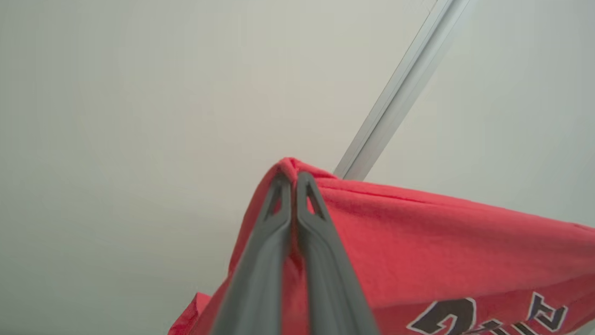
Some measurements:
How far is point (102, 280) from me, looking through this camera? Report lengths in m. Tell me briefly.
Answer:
The depth of point (102, 280) is 0.46 m.
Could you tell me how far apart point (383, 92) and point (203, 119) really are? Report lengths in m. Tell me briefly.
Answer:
Point (383, 92) and point (203, 119) are 0.30 m apart.
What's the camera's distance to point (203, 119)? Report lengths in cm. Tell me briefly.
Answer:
Seen from the camera, point (203, 119) lies at a depth of 40 cm.
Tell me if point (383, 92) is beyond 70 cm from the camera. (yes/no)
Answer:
no
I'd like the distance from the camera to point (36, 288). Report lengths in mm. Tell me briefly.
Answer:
Point (36, 288) has a depth from the camera of 430 mm.
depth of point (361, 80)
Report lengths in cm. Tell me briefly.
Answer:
The camera sees point (361, 80) at a depth of 43 cm.
